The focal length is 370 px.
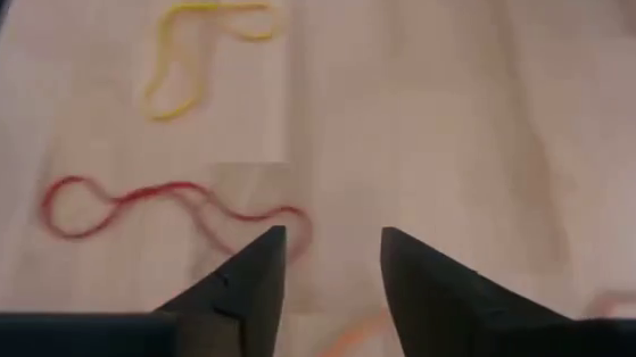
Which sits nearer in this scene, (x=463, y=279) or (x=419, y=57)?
(x=463, y=279)

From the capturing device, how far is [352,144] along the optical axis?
20.5 cm

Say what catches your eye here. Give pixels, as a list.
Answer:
- yellow band [200,49]

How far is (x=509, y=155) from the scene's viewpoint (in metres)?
0.20

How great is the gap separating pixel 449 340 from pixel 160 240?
15.9cm

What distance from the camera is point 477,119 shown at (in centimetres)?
20.9

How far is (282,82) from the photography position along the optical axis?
0.22m

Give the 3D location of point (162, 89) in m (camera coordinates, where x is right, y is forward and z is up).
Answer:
(-0.094, 0.219, 0.054)

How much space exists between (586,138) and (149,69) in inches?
10.06

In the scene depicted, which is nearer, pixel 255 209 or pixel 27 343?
pixel 27 343

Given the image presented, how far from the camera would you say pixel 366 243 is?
0.19 meters

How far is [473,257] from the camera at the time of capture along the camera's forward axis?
0.18m

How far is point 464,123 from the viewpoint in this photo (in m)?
0.21

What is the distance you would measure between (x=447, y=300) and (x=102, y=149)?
205 mm

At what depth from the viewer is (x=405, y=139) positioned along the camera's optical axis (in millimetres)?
206

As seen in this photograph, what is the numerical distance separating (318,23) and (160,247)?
164mm

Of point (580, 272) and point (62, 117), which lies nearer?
point (580, 272)

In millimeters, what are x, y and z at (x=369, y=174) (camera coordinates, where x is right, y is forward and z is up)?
(27, 199, 2)
